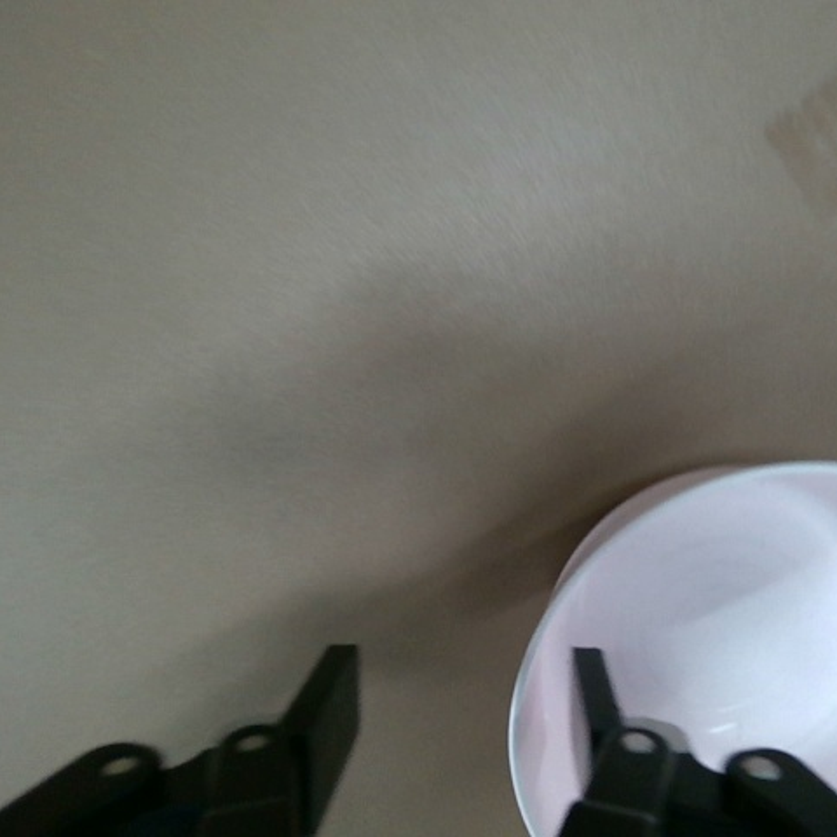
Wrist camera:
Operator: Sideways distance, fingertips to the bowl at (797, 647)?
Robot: Right: 9.0 centimeters
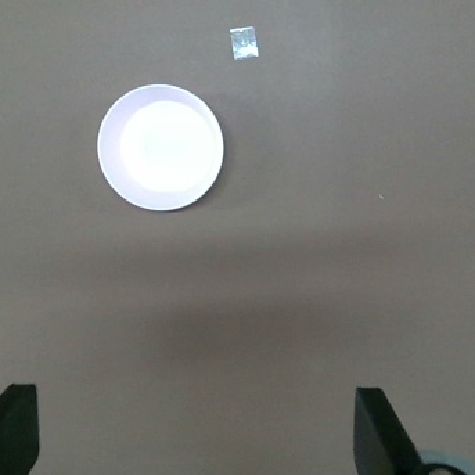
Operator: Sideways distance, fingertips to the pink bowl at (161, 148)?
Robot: Left: 6.3 centimeters
